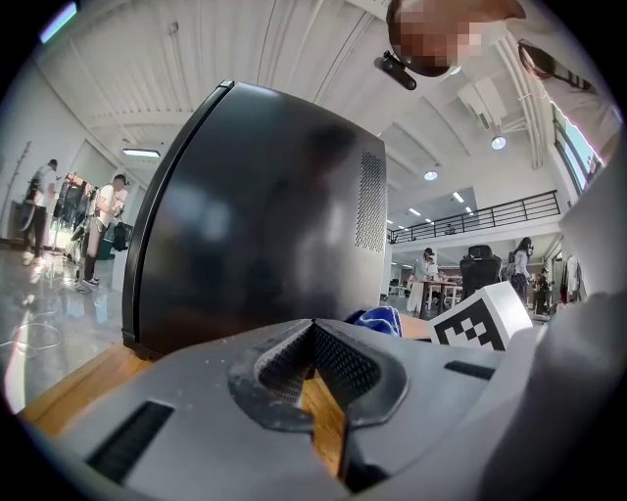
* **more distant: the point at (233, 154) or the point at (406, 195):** The point at (406, 195).
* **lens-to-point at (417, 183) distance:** 372.1 cm.
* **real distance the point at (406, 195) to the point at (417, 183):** 64.9 cm.
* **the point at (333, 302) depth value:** 20.9 cm.
